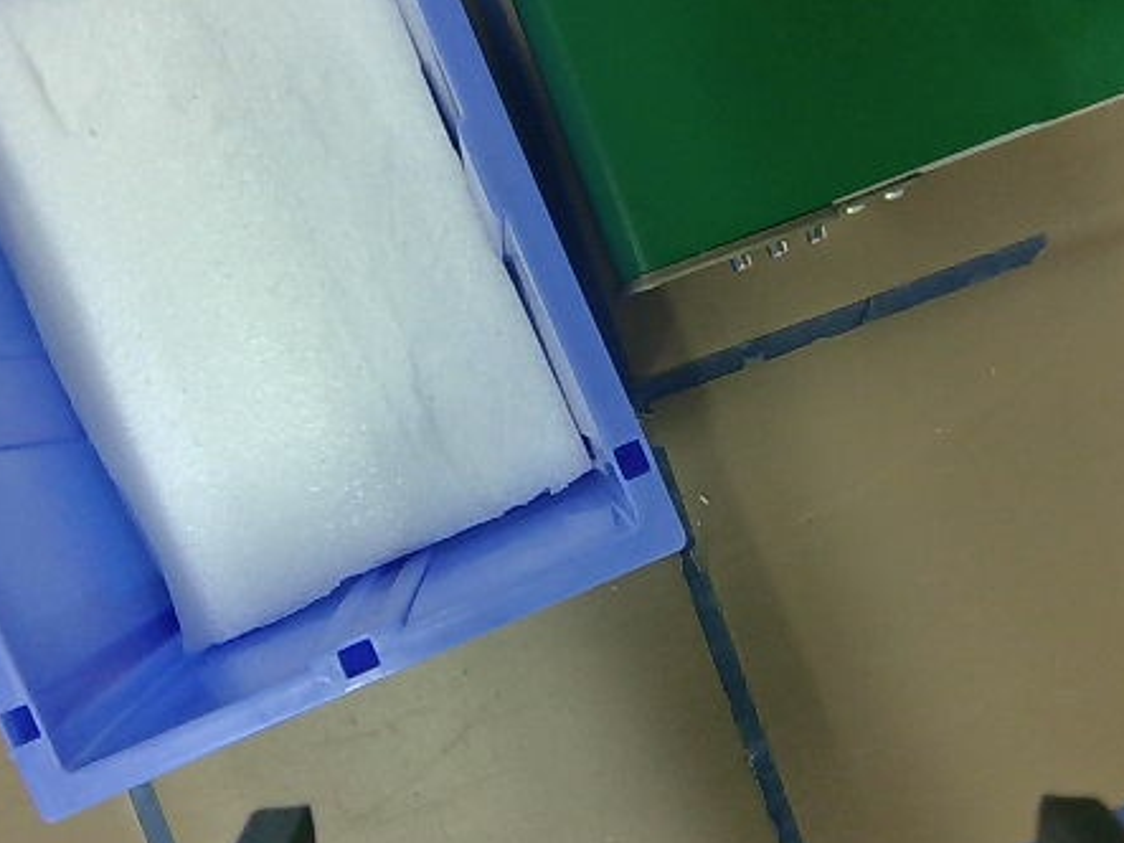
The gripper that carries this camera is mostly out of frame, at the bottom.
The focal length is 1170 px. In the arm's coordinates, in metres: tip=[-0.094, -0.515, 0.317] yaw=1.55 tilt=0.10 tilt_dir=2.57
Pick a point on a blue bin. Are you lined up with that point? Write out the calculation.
Blue bin: pixel (46, 575)
Going straight down, the gripper lands at: (587, 594)
Offset right in the picture ≈ -0.167 m
Offset up in the picture ≈ 0.002 m
Picture right, in the arm's axes = (cos(yaw), sin(yaw)) = (cos(1.55), sin(1.55)) = (0.021, 1.000)
Picture up, in the arm's axes = (-sin(yaw), cos(yaw)) = (-1.000, 0.021)
Move = offset right × picture right + offset up × picture up = -0.167 × (0.021, 1.000) + 0.002 × (-1.000, 0.021) = (-0.006, -0.167) m
New position = tip + move = (-0.094, -0.515) + (-0.006, -0.167) = (-0.100, -0.682) m
Length of the move = √((-0.006)² + (-0.167)²) = 0.167 m
Lined up (within 0.02 m)? 0.167 ≥ 0.02, so no
